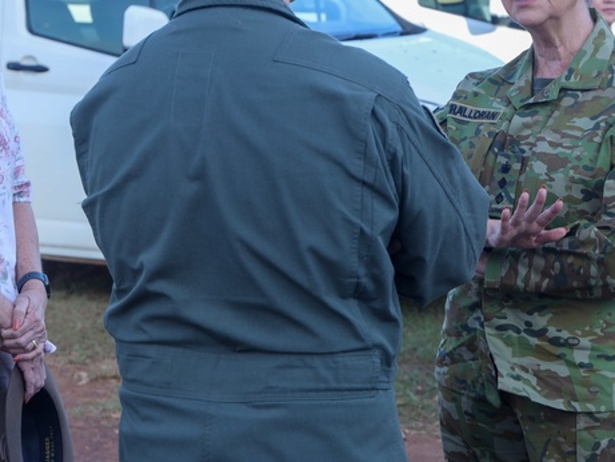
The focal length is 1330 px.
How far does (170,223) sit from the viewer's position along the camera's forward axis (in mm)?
2091

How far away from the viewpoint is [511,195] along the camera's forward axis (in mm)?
3084

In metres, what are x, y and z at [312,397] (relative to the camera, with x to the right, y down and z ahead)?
(0.01, 0.26, 2.07)

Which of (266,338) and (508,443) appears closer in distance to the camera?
(266,338)

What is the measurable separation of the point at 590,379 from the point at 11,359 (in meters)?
1.39

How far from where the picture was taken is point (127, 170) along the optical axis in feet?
7.05

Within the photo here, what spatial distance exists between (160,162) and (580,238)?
119 cm

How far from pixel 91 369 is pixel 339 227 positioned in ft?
17.1

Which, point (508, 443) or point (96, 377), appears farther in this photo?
point (96, 377)

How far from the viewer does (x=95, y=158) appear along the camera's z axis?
7.36 ft

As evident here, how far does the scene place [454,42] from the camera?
26.7 feet

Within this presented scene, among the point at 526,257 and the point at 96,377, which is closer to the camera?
the point at 526,257

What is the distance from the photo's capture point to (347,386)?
2100 millimetres

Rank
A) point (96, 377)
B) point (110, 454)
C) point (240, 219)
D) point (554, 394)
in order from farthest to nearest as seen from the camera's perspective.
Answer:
point (96, 377), point (110, 454), point (554, 394), point (240, 219)

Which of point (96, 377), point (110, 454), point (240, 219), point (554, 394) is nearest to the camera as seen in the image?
point (240, 219)

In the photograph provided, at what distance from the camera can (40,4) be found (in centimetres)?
765

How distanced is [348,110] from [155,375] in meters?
0.53

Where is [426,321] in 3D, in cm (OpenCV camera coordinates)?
(68, 52, 761)

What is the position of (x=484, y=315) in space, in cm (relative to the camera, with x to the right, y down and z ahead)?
(42, 20, 313)

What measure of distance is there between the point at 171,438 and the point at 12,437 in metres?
1.16

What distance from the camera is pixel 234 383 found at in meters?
2.07

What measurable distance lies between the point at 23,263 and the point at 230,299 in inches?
59.9

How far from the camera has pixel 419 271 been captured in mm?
2183
